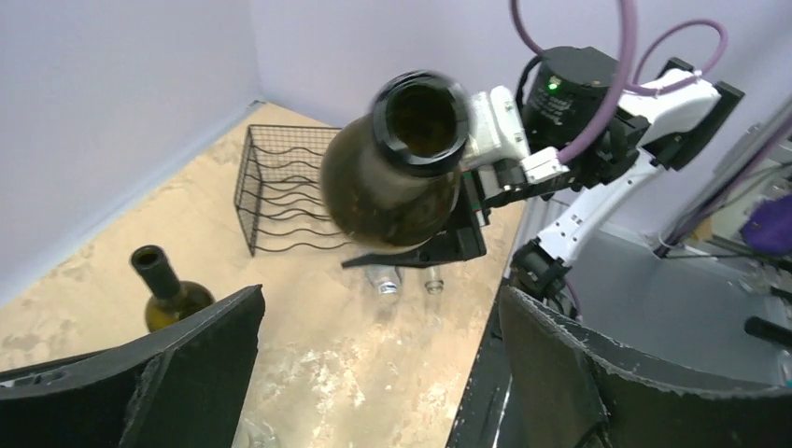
the wine bottle at (179, 299) lateral displacement (cm): 23.1 to the left
end effector to the wine bottle at (179, 299) axial (cm): 14.8
